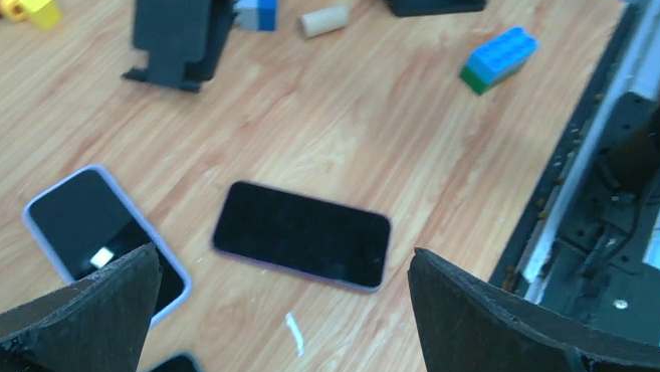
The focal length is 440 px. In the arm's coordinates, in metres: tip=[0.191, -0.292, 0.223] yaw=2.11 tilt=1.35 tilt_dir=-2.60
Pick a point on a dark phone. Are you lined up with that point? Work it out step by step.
Dark phone: at (307, 235)
Where the gripper would land if lowered vertically: (282, 346)
Gap right in the picture ≈ 0.021 m
Gap up in the picture ≈ 0.089 m
Picture right, in the arm's axes = (cos(yaw), sin(yaw)) = (cos(2.11), sin(2.11)) = (-0.513, 0.858)
Picture up, in the arm's axes = (-sin(yaw), cos(yaw)) = (-0.858, -0.513)
Move = gap right · picture right + gap up · picture up = 0.021 · (-0.513, 0.858) + 0.089 · (-0.858, -0.513) = (-0.087, -0.028) m
New position = tip + move = (0.191, -0.292) + (-0.087, -0.028) = (0.104, -0.320) m
Distance to move = √((-0.087)² + (-0.028)²) = 0.091 m
Lined up (within 0.02 m)? 0.091 ≥ 0.02, so no
